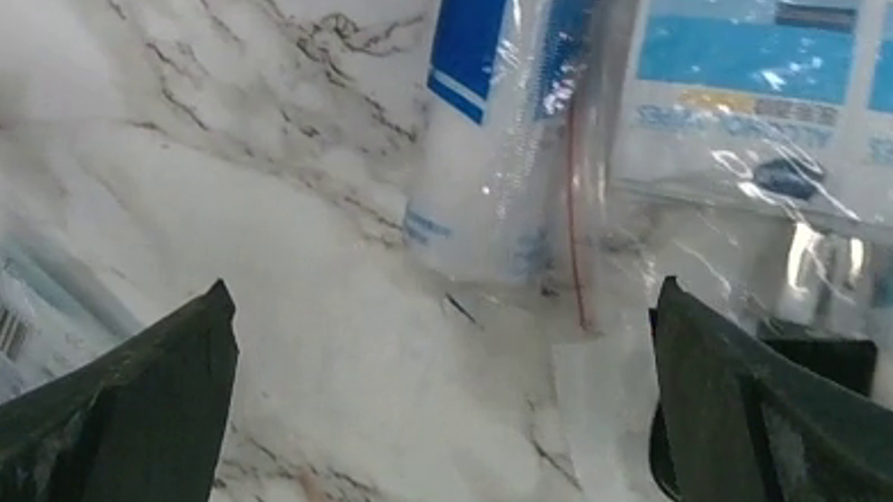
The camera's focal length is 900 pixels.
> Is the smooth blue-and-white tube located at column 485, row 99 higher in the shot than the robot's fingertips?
Yes.
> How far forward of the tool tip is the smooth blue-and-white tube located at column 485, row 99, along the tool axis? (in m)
The along-axis distance from the fingertips to the smooth blue-and-white tube located at column 485, row 99 works out to 0.060 m.
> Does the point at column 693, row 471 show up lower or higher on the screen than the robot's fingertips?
The point at column 693, row 471 is lower in the image.
